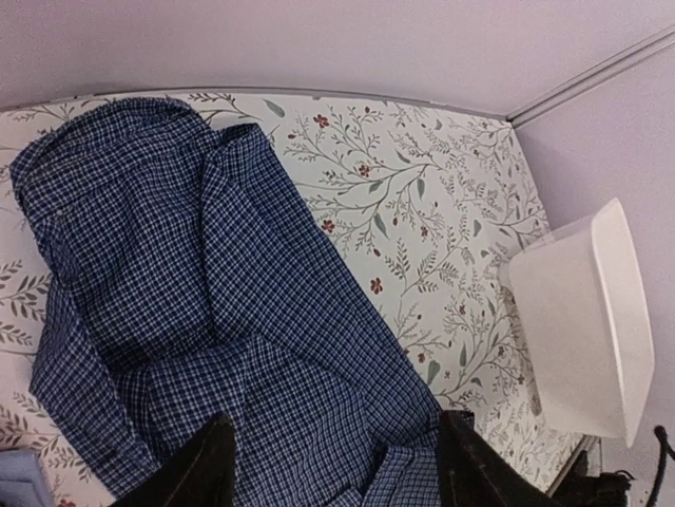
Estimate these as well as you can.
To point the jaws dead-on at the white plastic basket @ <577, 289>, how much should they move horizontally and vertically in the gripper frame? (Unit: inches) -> 12.0 right and 4.9 down
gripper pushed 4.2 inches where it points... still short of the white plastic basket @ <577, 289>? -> yes
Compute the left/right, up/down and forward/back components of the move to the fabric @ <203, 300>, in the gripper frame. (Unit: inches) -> 4.2 left, 2.7 down and 6.5 forward
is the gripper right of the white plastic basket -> no
